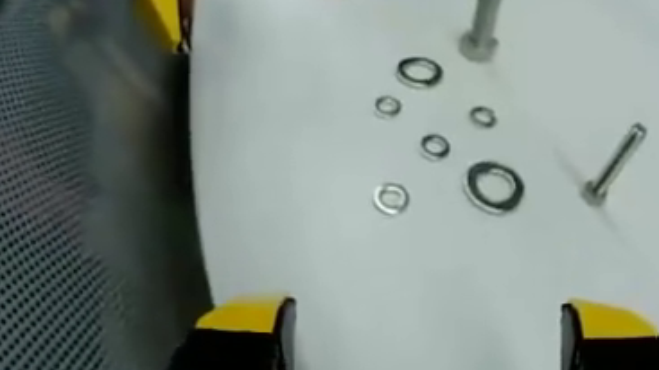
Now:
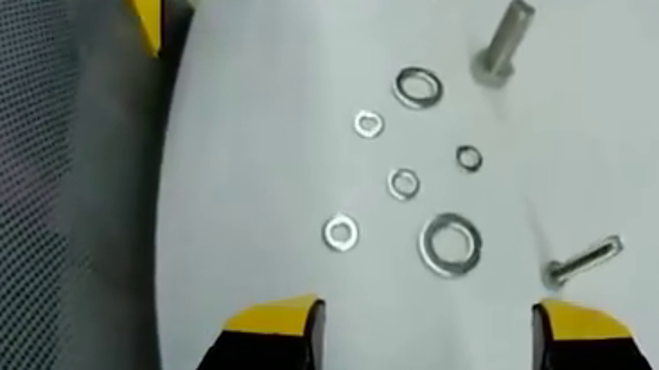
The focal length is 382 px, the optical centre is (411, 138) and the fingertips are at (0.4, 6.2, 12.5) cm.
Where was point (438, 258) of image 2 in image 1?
[486, 199]
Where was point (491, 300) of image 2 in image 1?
[542, 227]
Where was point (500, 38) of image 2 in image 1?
[480, 14]
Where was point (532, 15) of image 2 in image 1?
out of view
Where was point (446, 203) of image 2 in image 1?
[477, 155]
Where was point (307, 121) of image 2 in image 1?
[330, 114]
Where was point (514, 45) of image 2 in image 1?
[493, 17]
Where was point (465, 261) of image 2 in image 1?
[511, 197]
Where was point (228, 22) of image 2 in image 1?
[229, 48]
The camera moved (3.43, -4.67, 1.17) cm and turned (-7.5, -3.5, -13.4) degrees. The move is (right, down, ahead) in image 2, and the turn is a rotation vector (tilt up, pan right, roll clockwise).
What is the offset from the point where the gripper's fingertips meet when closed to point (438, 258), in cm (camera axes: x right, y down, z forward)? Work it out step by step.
In image 1: (486, 199)
Lens distortion: small
Corrected for the turn = (486, 199) rotated by (7.5, 3.5, 13.4) degrees = (499, 168)
Shift in y = 168 - 258 = -90 px
Pixels from centre = 168 - 138 = 30 px
Depth = (focal length * move down - pixels from centre * move ahead) / shift = (382 * (-4.67) - 30 * 1.17) / (-90) = (-1783.94 - 35.1) / (-90) = -1819.04 / (-90) = 20.2 cm
Right of the camera ≈ 1.5 cm
Down from the camera ≈ 6.6 cm
From the fingertips = (right, down, depth) - fingertips = (1.5, 6.6, 20.2) - (0.4, 6.2, 12.5) = (1.1, 0.4, 7.7) cm
Would the fingertips close on that exact spot? no
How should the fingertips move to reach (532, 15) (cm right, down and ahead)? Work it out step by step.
In image 1: out of view, so can't triangulate
Depth by eye ≈ 22.9 cm
Right of the camera ≈ 7.8 cm
Down from the camera ≈ -8.0 cm
From the fingertips = (right, down, depth) - fingertips = (7.8, -8.0, 22.9) - (0.4, 6.2, 12.5) = (7.4, -14.2, 10.4) cm
Would the fingertips close on that exact spot? no
